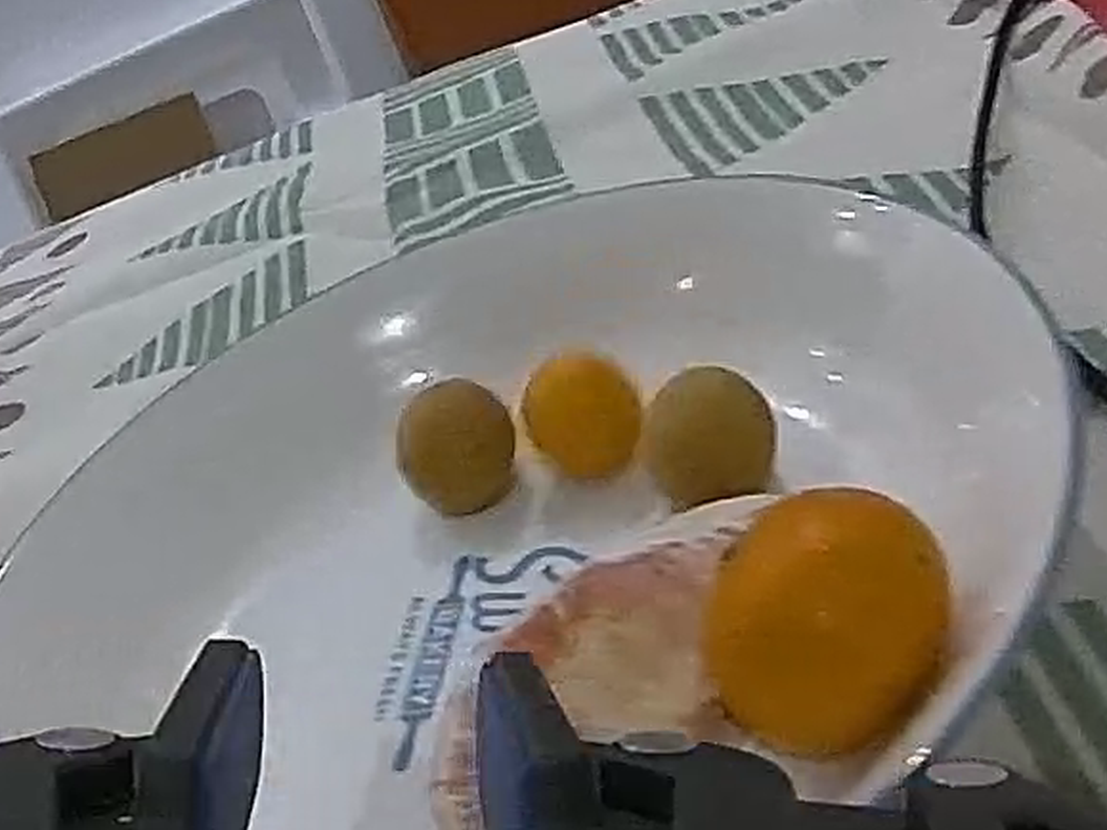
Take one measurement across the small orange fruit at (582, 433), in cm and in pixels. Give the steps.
Physical size ≈ 2.5 cm
Edges: (582, 350), (582, 480)
Size in pixels = 480 - 350 = 130 px
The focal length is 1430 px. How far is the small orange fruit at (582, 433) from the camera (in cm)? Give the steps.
Depth = focal length × physical size / size in pixels = 1430 × 2.5 / 130 = 27.5 cm
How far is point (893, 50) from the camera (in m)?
0.402
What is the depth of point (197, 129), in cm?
179.1
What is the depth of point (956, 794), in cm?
8.5
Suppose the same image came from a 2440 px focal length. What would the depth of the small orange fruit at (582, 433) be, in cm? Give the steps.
Depth = focal length × physical size / size in pixels = 2440 × 2.5 / 130 = 46.9 cm
